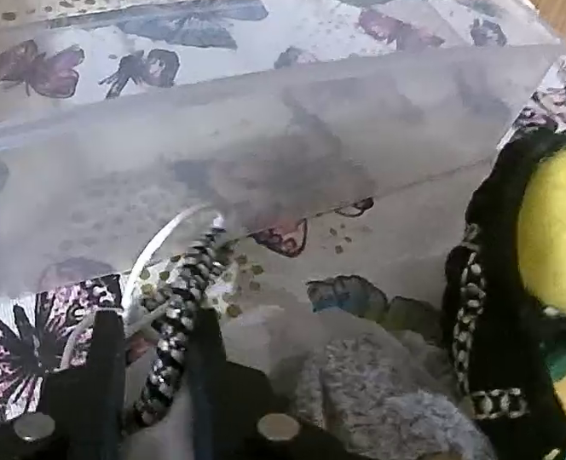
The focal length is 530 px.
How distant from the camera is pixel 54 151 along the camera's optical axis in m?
0.100

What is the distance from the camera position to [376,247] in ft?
0.631

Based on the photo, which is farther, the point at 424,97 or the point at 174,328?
the point at 424,97

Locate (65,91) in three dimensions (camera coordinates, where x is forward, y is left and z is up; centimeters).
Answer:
(19.8, 8.9, 5.8)

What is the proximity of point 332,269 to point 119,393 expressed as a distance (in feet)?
0.336

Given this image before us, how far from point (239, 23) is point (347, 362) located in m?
0.203

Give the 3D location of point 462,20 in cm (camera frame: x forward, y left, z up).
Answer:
(23.6, -9.4, 10.0)

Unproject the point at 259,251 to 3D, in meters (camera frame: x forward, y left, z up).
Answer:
(0.178, 0.008, -0.007)

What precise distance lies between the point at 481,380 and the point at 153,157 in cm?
10.2

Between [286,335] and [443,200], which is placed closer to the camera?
[286,335]

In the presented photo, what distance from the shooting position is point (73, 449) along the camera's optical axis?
0.073 m

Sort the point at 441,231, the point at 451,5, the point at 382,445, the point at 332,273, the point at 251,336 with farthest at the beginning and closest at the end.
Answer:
1. the point at 451,5
2. the point at 441,231
3. the point at 332,273
4. the point at 251,336
5. the point at 382,445

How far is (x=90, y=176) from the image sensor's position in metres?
0.114

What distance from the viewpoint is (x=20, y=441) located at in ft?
0.230

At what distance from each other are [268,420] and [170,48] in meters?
0.196

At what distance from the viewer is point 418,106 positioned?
6.46 inches

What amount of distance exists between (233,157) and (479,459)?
0.320 feet

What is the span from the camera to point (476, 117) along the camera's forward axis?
19.6cm

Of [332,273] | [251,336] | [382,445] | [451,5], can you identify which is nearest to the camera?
[382,445]

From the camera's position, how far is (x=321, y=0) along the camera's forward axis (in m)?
0.297

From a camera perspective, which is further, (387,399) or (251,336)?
(251,336)

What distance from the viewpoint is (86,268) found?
0.148 meters
